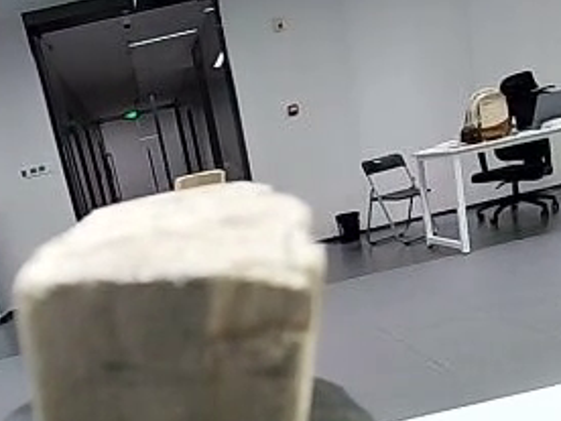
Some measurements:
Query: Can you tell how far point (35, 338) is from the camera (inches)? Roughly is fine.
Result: 2 in
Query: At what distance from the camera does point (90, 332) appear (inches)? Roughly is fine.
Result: 2 in
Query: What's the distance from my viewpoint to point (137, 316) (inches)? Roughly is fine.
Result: 2 in
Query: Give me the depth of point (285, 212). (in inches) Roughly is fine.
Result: 3 in
